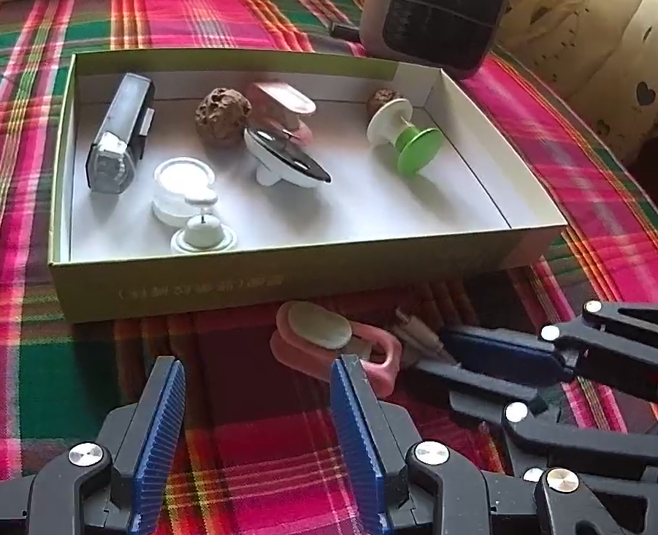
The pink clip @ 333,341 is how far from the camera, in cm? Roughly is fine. 15cm.
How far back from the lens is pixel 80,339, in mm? 143mm.
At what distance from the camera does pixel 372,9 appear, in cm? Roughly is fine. 32cm.
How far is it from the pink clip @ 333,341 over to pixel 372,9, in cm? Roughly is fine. 28cm.
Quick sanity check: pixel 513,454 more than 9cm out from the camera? Yes.
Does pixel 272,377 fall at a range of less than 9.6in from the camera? Yes.
